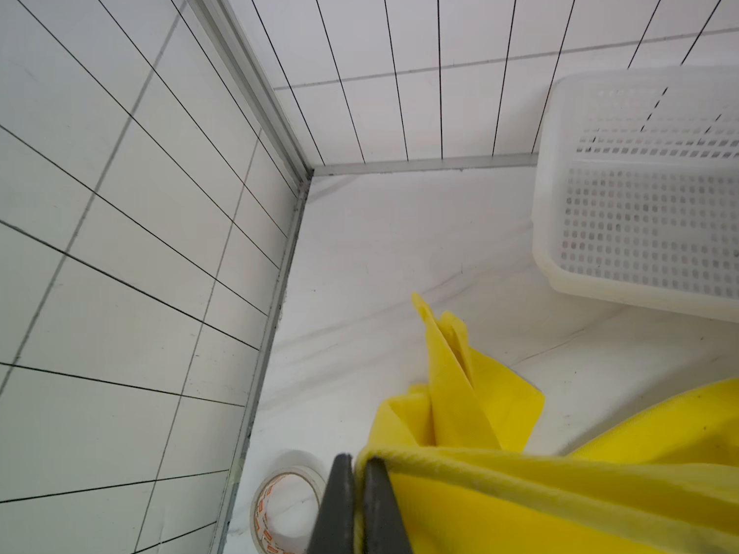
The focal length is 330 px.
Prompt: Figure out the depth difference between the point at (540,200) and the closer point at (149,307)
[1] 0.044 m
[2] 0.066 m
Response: 2

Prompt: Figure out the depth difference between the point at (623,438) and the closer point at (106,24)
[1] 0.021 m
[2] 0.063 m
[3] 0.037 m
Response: 2

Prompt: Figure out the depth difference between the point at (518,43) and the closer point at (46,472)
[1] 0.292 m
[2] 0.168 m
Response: 2

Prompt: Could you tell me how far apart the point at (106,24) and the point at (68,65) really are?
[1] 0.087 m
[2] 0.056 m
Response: 2

